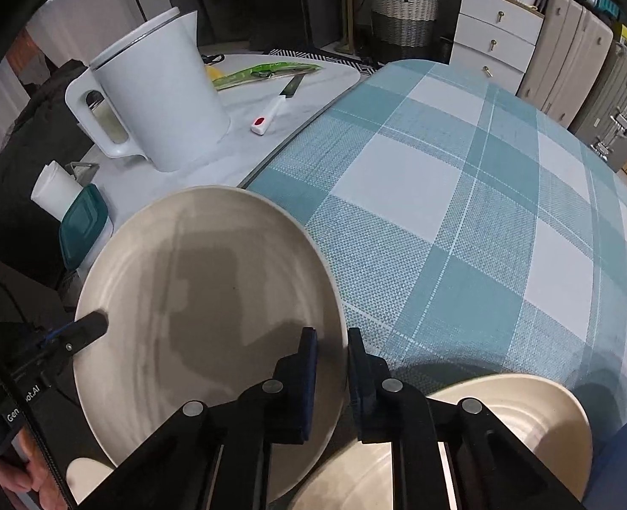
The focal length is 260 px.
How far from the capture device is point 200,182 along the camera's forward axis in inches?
12.16

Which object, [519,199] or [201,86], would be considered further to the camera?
[201,86]

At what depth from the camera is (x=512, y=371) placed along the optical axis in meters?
0.108

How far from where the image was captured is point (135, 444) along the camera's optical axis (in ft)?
0.361

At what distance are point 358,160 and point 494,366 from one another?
164mm

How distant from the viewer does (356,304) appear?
0.138m

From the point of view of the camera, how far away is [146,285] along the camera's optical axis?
0.162 meters

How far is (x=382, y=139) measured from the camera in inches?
7.40

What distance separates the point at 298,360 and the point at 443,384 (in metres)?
0.082

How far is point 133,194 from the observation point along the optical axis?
0.328 meters

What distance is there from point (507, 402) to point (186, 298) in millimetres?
204

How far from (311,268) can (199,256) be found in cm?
8.1

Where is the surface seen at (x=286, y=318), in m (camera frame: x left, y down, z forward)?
(0.015, 0.034, 0.139)

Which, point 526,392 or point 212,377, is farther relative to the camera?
point 212,377

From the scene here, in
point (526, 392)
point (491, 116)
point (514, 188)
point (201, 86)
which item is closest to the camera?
point (526, 392)

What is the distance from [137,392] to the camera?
133mm

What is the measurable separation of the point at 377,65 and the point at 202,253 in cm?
134.8

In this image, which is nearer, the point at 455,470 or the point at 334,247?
the point at 455,470

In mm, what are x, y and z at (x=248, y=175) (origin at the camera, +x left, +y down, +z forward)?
(80, -97, 301)

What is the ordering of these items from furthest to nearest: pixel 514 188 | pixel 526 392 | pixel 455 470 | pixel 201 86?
pixel 201 86
pixel 514 188
pixel 526 392
pixel 455 470

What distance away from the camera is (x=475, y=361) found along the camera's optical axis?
115mm

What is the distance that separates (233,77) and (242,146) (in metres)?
0.217

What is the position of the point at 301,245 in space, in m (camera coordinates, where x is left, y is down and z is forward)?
(0.006, -0.005, 0.139)
